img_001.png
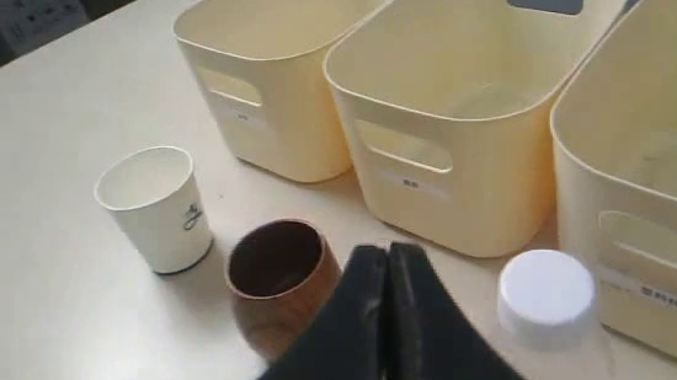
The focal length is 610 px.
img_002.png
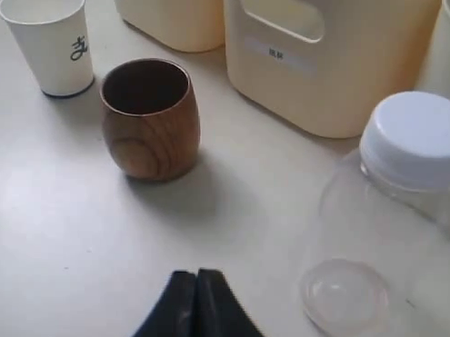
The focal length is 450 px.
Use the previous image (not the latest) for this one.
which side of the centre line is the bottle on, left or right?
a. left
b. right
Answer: b. right
